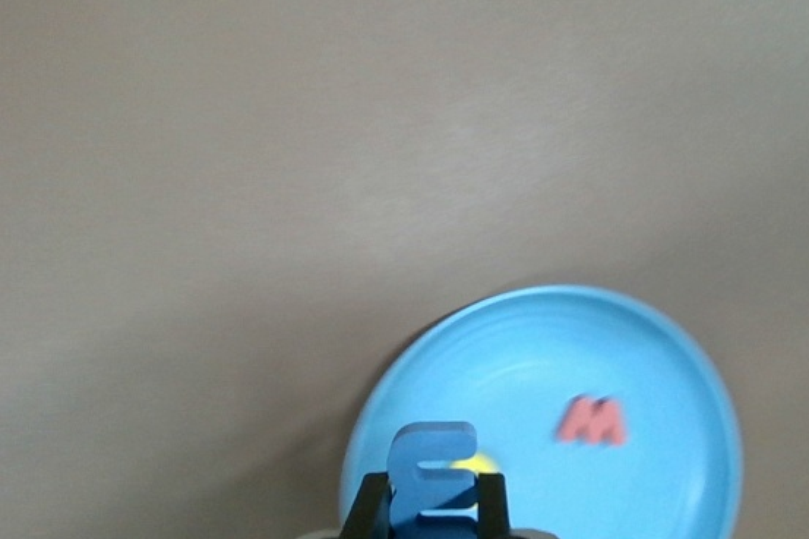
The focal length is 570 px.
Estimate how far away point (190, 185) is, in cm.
25.9
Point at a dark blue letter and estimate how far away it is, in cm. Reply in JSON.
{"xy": [430, 506], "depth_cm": 14.8}
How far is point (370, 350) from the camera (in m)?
0.277
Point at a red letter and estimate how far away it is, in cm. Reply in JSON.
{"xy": [593, 422], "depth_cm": 28.9}
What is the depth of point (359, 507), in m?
0.139
